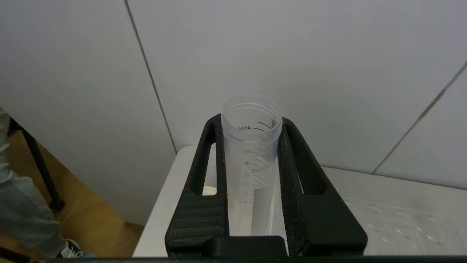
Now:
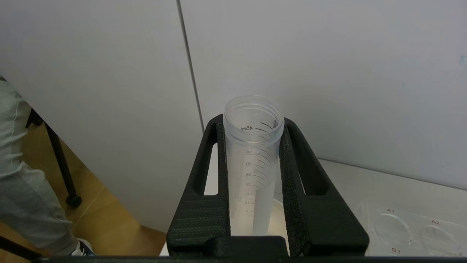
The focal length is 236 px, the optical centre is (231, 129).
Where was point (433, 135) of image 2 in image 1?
[331, 139]
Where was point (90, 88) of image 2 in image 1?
[79, 108]
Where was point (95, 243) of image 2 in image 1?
[82, 240]
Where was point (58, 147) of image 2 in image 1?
[39, 153]
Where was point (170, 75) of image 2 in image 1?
[146, 101]
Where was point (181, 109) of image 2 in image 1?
[155, 124]
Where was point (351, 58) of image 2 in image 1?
[267, 93]
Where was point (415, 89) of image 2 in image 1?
[311, 111]
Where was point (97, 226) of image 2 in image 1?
[83, 226]
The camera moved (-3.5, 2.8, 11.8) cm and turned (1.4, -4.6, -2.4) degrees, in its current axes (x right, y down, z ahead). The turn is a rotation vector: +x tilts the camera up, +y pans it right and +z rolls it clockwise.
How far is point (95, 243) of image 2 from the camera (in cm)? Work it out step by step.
Same point in image 1: (82, 240)
Lens distortion: small
Corrected for the turn = (82, 240) rotated by (-1.4, 4.6, 2.4) degrees = (101, 236)
Shift in y = 236 − 243 = -7 px, too small to triangulate
Depth by eye ≈ 114.3 cm
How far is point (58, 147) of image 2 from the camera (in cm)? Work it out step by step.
Same point in image 1: (39, 153)
Lens distortion: small
Corrected for the turn = (39, 153) rotated by (-1.4, 4.6, 2.4) degrees = (67, 150)
Shift in x = 67 − 58 = 9 px, too small to triangulate
Depth by eye ≈ 124.7 cm
